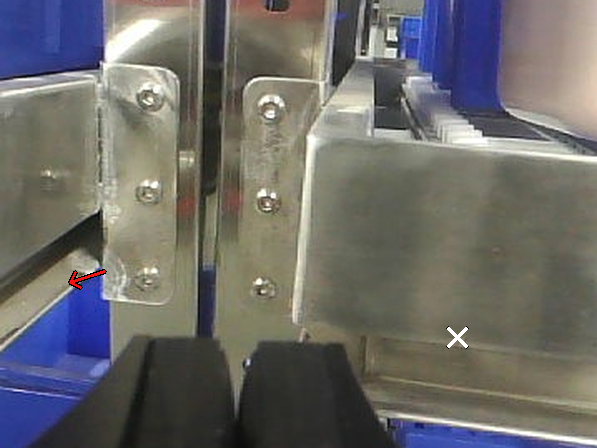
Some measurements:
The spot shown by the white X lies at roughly 0.29 meters from the camera.
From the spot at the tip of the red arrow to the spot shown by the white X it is 0.20 meters.
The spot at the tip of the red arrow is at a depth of 0.39 meters.
